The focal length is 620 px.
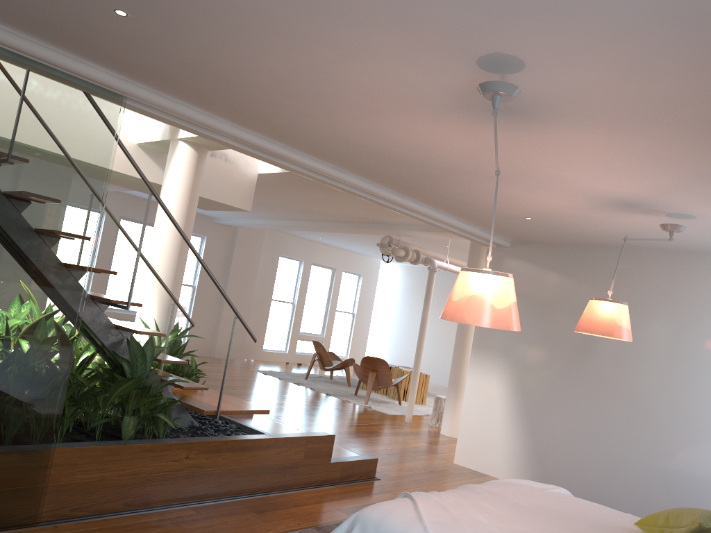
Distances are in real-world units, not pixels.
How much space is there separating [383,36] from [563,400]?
445 cm

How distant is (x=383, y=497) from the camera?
15.4ft

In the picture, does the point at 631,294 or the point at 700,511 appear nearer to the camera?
the point at 700,511

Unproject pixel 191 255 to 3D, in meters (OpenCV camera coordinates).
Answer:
(-3.18, -0.22, 11.96)

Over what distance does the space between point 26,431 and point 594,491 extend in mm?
4543

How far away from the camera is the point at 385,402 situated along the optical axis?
9.96 meters

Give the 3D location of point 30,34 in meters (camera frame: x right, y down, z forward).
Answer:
(-1.48, -1.06, 2.81)

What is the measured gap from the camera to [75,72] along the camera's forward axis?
9.94ft

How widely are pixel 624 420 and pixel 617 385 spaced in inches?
11.7

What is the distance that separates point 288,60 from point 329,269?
39.9 ft

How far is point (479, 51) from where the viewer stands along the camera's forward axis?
221cm

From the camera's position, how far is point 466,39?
2.14m

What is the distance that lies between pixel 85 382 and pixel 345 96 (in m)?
2.23

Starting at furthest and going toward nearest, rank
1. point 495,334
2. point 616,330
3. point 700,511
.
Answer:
point 495,334 → point 616,330 → point 700,511

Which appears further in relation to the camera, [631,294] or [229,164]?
[229,164]

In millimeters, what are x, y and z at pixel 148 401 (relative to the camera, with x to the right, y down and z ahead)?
(-1246, 812, 3701)

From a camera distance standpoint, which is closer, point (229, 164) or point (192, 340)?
point (229, 164)

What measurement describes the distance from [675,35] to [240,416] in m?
4.41

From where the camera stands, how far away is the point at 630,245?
5.43 meters

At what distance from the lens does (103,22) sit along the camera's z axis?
2529 mm

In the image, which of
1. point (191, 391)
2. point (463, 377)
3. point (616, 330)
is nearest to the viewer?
point (616, 330)

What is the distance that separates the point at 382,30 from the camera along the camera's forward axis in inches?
85.9

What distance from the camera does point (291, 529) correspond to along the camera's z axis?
146 inches
